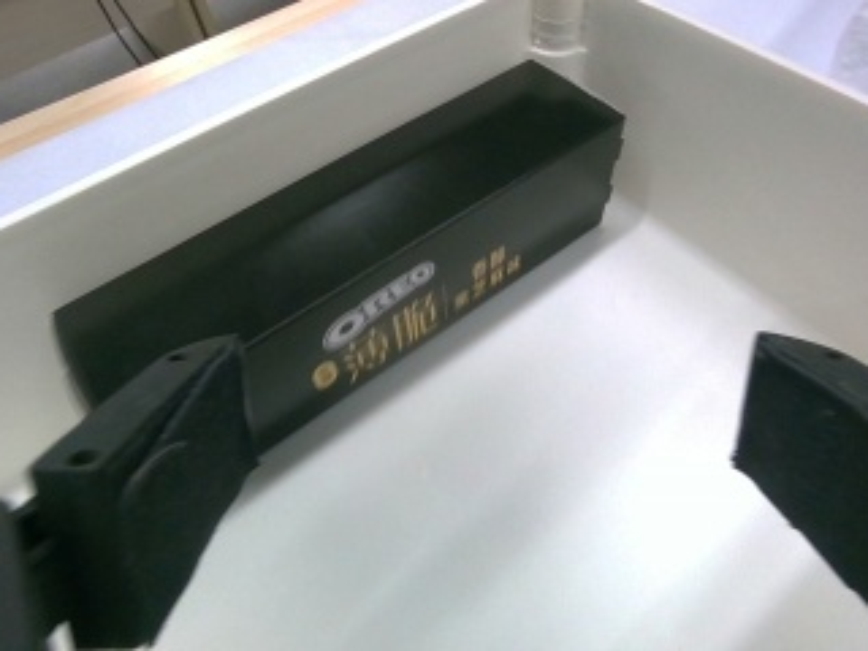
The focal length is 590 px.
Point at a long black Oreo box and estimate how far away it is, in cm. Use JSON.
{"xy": [345, 267], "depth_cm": 16.9}
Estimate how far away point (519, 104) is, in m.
0.207
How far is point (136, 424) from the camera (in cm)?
7.0
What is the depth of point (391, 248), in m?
0.172
